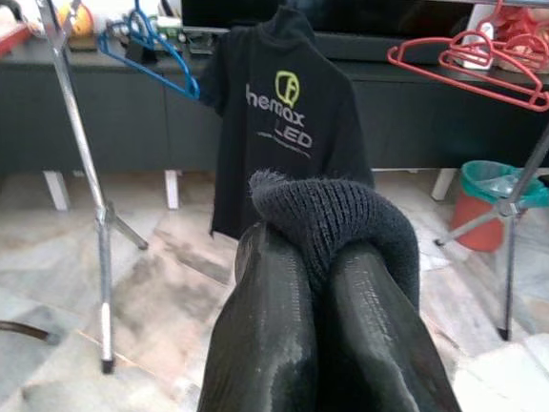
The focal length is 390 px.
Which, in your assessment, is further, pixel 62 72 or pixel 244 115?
pixel 244 115

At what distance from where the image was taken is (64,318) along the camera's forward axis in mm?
1010

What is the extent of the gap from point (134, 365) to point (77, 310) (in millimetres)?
250

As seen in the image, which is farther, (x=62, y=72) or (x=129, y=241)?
(x=129, y=241)

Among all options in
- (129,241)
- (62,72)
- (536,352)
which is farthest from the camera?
(129,241)

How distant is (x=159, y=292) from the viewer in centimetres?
110.9

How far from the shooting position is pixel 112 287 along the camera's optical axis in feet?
3.655

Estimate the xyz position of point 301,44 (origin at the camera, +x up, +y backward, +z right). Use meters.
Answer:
(0.294, -0.700, 0.050)

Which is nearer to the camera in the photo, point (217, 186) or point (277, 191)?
point (277, 191)

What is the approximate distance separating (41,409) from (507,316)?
3.899ft

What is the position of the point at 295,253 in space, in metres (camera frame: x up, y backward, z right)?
(-0.009, -0.073, 0.004)

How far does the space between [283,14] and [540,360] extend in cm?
110.5

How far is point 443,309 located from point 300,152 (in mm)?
712

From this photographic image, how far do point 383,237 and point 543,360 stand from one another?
126.4 centimetres

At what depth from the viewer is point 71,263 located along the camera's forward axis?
1183 millimetres

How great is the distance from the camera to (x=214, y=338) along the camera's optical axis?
0.214 ft

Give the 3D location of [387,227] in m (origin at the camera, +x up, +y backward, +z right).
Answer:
(-0.004, -0.078, 0.023)

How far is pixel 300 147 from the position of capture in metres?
0.780

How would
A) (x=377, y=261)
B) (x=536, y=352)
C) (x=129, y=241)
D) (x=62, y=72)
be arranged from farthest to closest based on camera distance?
(x=129, y=241) > (x=536, y=352) > (x=62, y=72) > (x=377, y=261)

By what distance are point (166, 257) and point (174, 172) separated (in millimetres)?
286

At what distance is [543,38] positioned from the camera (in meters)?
1.482

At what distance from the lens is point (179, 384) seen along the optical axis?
0.885 m

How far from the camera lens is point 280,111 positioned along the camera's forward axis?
780mm
